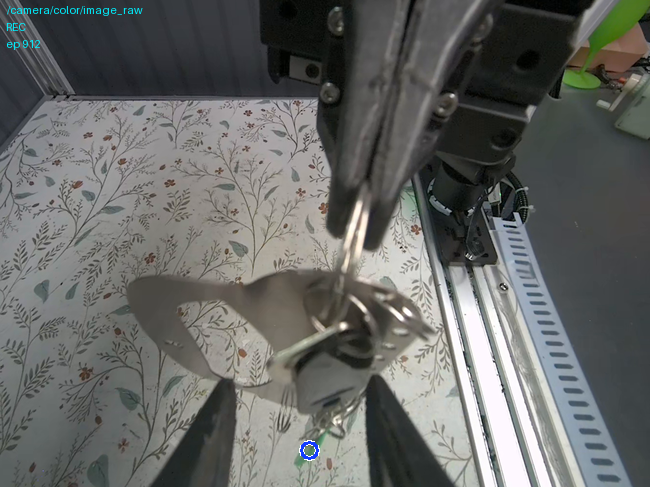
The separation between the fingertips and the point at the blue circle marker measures 10.4 inches.
